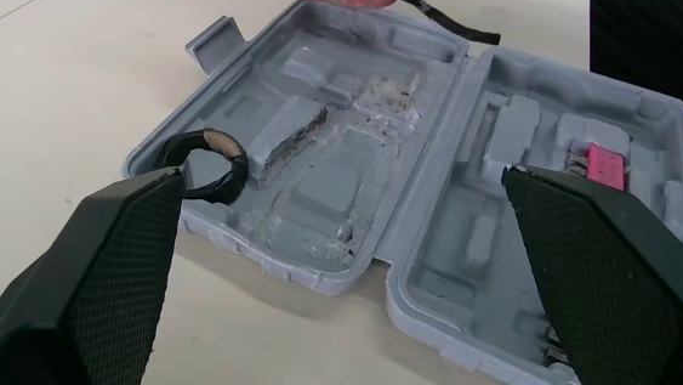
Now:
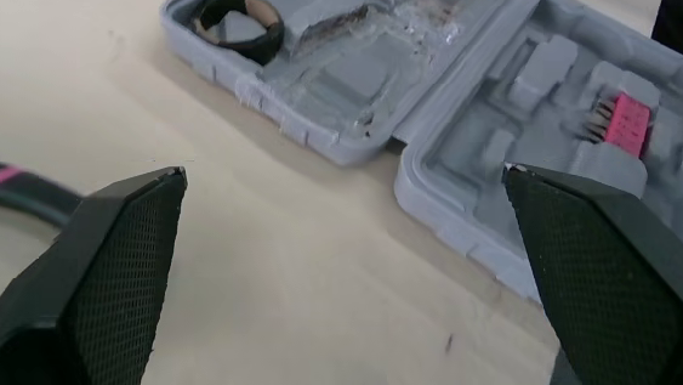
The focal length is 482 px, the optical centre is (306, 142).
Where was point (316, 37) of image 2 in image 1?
[280, 157]
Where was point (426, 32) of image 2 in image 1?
[388, 120]
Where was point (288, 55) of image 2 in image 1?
[256, 183]
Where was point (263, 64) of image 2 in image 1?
[233, 203]
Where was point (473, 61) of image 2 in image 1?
[440, 147]
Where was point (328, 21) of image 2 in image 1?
[289, 139]
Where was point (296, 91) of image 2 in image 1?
[272, 222]
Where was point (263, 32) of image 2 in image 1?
[228, 167]
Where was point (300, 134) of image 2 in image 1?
[282, 274]
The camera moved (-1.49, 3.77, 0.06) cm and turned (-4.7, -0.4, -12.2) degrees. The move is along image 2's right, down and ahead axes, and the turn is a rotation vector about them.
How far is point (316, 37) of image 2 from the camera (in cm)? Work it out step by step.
Same point in image 1: (280, 157)
Lens distortion: small
With the camera's turn undone = (280, 157) rotated by (4.7, 0.4, 12.2) degrees = (285, 112)
Disparity in y = 112 - 37 = 75 px
Pixels from centre = 112 - 142 = -30 px
Depth = (focal length · move down - pixels from centre · move ahead) / disparity = (482 · 3.77 - (-30) · 0.06) / 75 = (1817.14 - (-1.8)) / 75 = 1818.94 / 75 = 24.3 cm
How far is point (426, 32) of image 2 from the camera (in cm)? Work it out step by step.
Same point in image 1: (388, 120)
Lens distortion: small
With the camera's turn undone = (388, 120) rotated by (4.7, 0.4, 12.2) degrees = (399, 99)
Disparity in y = 99 - 32 = 67 px
Pixels from centre = 99 - 142 = -43 px
Depth = (focal length · move down - pixels from centre · move ahead) / disparity = (482 · 3.77 - (-43) · 0.06) / 67 = (1817.14 - (-2.58)) / 67 = 1819.72 / 67 = 27.2 cm
